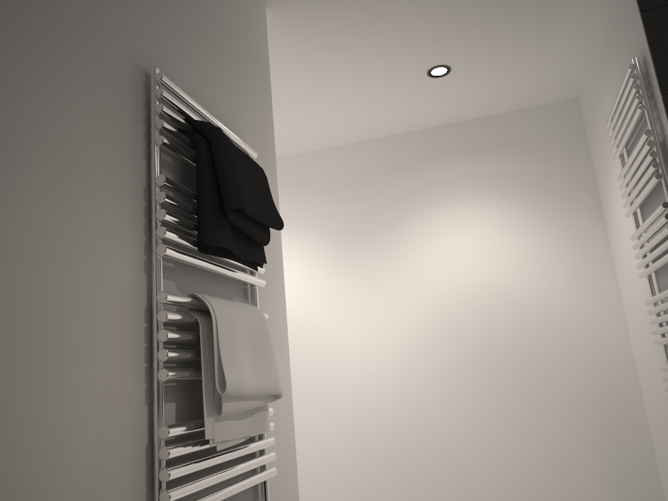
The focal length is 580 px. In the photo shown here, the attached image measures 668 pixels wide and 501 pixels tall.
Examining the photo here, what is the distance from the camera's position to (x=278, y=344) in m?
1.66

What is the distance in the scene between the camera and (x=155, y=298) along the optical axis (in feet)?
3.50

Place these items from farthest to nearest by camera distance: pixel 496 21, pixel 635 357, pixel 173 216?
pixel 635 357
pixel 496 21
pixel 173 216

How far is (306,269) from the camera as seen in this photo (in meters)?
3.16

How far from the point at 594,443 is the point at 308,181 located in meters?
1.92

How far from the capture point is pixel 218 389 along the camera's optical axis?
109 cm

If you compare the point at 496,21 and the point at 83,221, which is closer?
the point at 83,221

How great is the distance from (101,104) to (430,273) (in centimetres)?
218

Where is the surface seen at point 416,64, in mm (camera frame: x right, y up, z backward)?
(354, 718, -2481)

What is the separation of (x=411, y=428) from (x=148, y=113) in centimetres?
217

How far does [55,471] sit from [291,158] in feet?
8.68

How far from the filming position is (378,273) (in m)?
3.04

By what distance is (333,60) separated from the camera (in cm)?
239

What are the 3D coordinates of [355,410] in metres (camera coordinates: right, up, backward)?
(0.11, -0.90, -2.92)

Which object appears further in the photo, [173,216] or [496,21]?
[496,21]

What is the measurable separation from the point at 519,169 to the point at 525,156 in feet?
0.25

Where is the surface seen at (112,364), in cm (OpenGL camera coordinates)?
(-36, -22, -95)

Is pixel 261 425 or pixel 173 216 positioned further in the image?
pixel 261 425

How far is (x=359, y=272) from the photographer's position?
307cm

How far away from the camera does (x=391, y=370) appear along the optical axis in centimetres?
291

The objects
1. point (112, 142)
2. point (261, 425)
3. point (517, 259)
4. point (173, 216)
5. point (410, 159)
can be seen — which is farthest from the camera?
point (410, 159)

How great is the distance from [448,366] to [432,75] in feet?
4.56

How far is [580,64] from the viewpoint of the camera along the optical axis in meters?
2.61
